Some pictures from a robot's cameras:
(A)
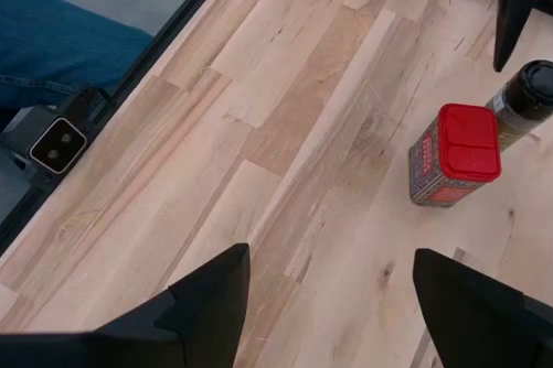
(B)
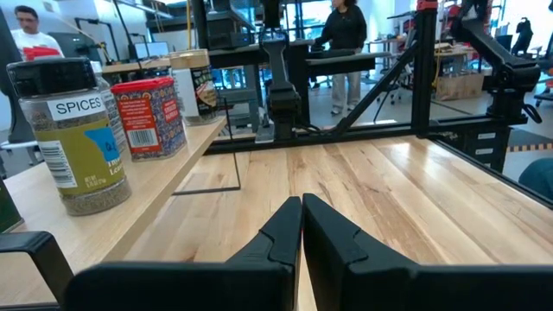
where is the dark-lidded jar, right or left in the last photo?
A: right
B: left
B
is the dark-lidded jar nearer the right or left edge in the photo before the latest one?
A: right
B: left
A
